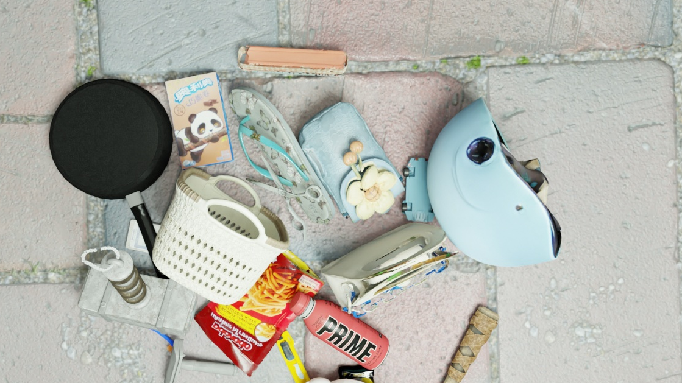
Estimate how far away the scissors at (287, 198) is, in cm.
91.7
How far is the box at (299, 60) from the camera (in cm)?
93.0
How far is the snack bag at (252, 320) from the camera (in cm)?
94.4
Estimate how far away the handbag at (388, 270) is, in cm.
85.4
